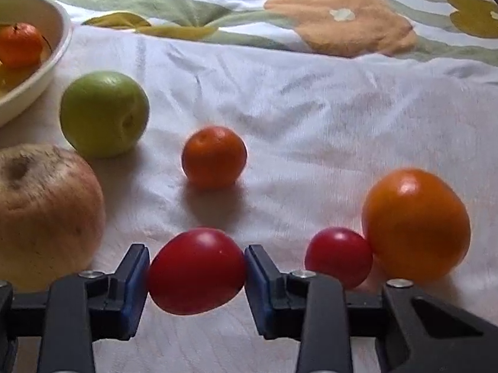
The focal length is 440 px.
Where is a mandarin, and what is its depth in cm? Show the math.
Location: (214, 157)
Edge pixels: (181, 158), (247, 158)
Apparent span = 247 - 181 = 66 px
Physical span: about 3.6 cm
Depth = focal length * physical span / apparent span = 440 * 3.6 / 66 = 24.0 cm
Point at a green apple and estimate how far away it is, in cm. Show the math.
Location: (103, 113)
Edge pixels: (59, 119), (149, 110)
Apparent span = sqrt((149 - 59)^2 + (119 - 110)^2) = 90 px
Physical span: about 5.4 cm
Depth = focal length * physical span / apparent span = 440 * 5.4 / 90 = 26.4 cm
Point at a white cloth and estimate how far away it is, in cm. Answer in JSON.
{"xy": [365, 118], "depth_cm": 29.7}
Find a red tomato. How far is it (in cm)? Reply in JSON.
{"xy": [196, 272], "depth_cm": 12.6}
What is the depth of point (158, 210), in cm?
24.1
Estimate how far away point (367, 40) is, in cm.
71.4
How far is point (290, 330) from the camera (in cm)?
9.6
